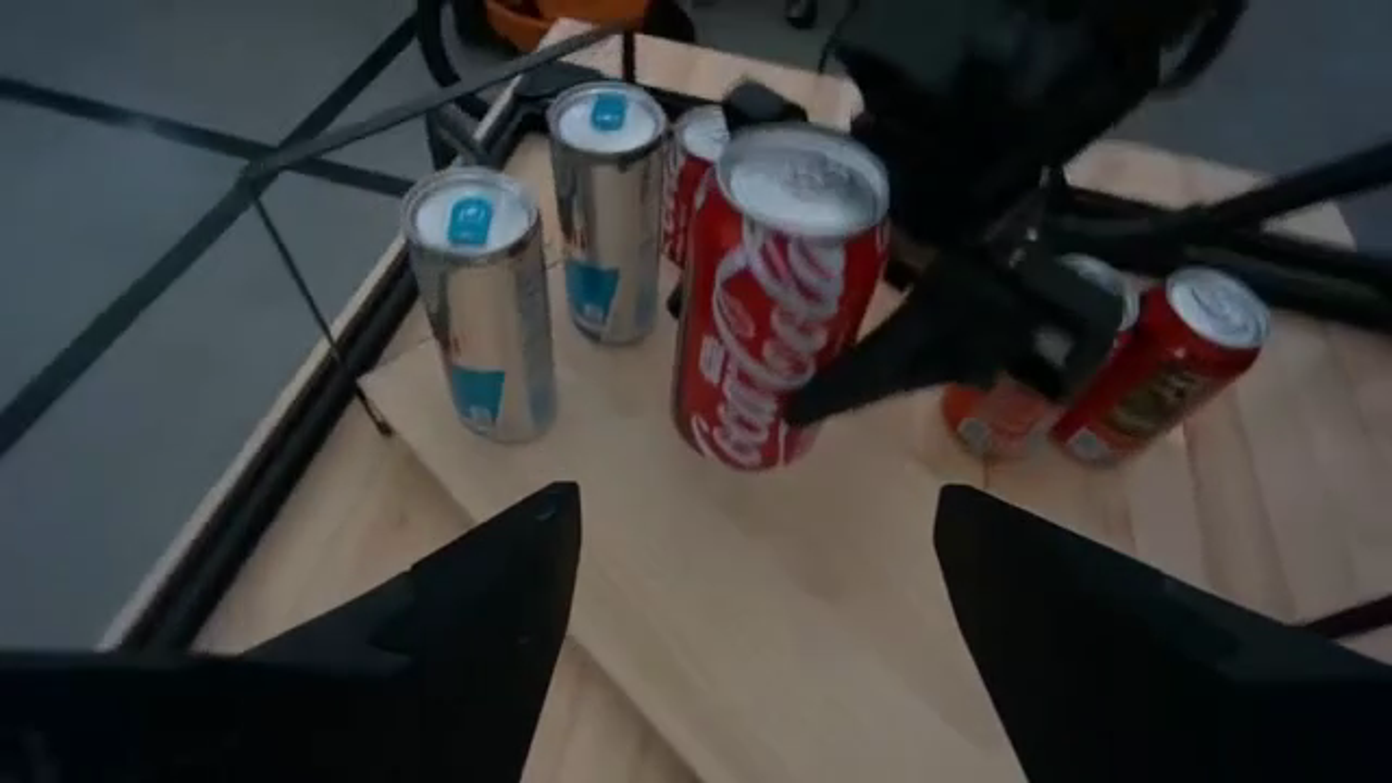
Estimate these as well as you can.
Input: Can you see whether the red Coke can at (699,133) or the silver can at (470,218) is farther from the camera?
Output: The red Coke can.
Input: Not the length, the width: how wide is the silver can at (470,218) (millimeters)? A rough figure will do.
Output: Roughly 50 mm.
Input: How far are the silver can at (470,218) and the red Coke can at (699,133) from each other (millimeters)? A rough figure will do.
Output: Roughly 183 mm.
